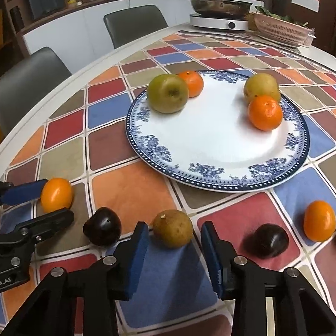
Okay, the yellow pear at pixel 261,87 versus the brownish fruit at pixel 173,228: which one's closer to the camera? Reply in plain English. The brownish fruit.
Okay, the blue-rimmed plate at pixel 213,178 versus the green apple at pixel 168,96: which one's closer to the camera? Reply in plain English. The blue-rimmed plate.
Okay, the spot at 199,252 versus the spot at 93,168: which one's closer to the camera? Reply in plain English. The spot at 199,252.
Okay, the spot at 147,285 versus the spot at 59,79: which one's closer to the camera? Reply in plain English. The spot at 147,285.
Okay, the spot at 268,238 versus the spot at 117,70: which one's closer to the camera? Reply in plain English. The spot at 268,238.
The spot at 276,179 — depth? Use millimeters. Reply in plain English. I'd say 131mm.
